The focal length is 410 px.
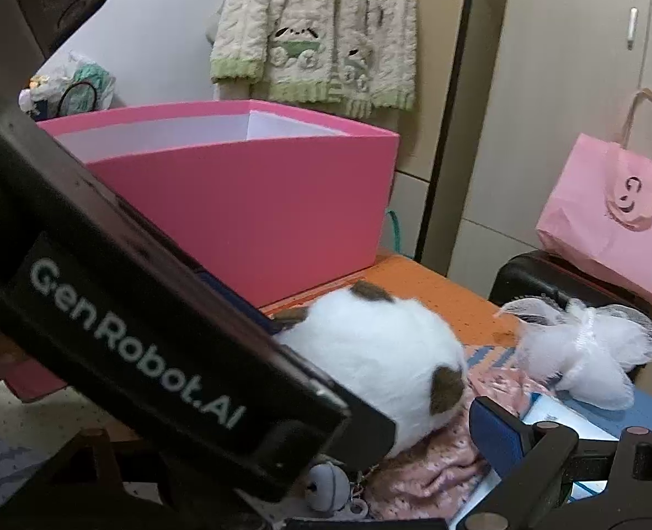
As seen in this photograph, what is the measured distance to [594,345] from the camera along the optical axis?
0.197 metres

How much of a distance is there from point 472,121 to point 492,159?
16.0cm

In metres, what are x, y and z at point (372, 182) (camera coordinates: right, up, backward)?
(0.033, 0.060, -0.292)

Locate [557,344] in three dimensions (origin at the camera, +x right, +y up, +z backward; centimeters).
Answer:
(13.4, -4.4, -20.7)

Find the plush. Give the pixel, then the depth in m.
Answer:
(386, 354), 0.126 m

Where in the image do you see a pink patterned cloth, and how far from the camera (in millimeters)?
[436,459], 138 millimeters

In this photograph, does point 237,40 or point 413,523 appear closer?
point 413,523

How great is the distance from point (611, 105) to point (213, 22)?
1316mm

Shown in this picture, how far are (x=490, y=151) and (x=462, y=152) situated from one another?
0.454 feet

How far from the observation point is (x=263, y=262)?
0.823 ft

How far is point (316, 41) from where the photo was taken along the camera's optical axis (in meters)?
0.899

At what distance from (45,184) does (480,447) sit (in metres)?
0.128

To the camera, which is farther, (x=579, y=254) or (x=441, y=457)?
(x=579, y=254)

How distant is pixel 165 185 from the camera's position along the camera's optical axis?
184mm

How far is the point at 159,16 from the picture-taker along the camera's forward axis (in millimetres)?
1190

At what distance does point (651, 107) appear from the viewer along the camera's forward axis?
616 millimetres

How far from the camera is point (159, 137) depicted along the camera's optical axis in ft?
1.185

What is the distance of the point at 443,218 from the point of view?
1126mm

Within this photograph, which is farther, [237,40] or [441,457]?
[237,40]
